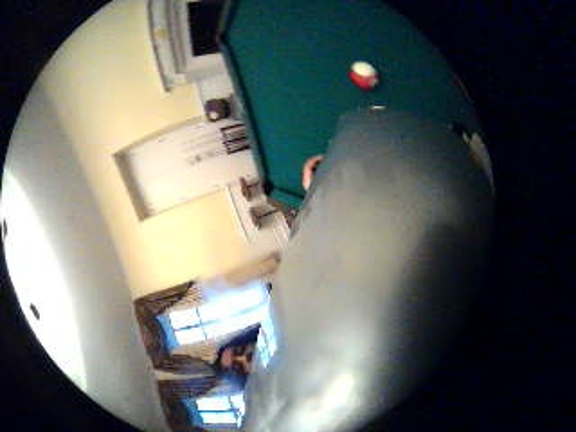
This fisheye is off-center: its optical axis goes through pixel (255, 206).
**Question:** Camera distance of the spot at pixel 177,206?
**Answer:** Roughly 8.3 feet.

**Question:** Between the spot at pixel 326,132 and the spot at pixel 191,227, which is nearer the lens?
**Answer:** Closer: the spot at pixel 326,132

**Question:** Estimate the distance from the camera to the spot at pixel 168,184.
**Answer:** The spot at pixel 168,184 sits about 8.5 feet away.

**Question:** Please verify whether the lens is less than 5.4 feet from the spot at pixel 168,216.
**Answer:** no

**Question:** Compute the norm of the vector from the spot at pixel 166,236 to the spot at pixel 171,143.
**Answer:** 6.3 feet or so.

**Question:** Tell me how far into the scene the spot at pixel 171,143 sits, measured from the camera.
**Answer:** The camera is 8.1 feet from the spot at pixel 171,143.

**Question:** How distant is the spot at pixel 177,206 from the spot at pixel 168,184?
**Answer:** About 1.7 feet.

